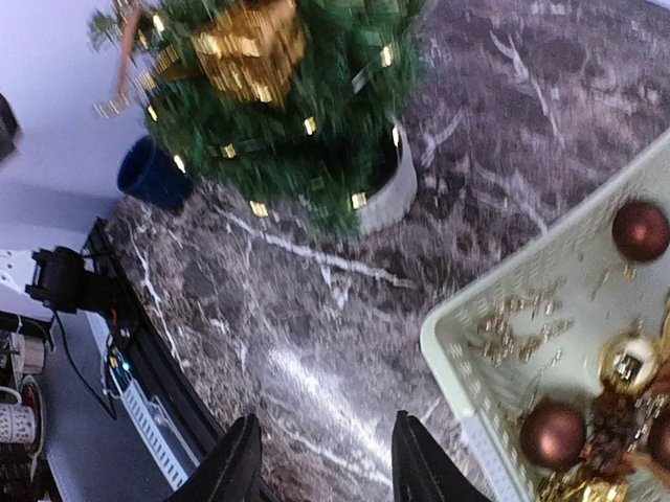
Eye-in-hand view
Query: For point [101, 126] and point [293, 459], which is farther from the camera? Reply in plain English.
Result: Point [101, 126], I'd say.
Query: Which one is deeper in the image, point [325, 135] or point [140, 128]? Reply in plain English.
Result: Point [140, 128] is the farther one.
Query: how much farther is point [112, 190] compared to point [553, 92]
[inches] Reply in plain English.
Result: 13.5 in behind.
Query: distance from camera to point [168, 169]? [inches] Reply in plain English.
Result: Roughly 17.2 in from the viewpoint.
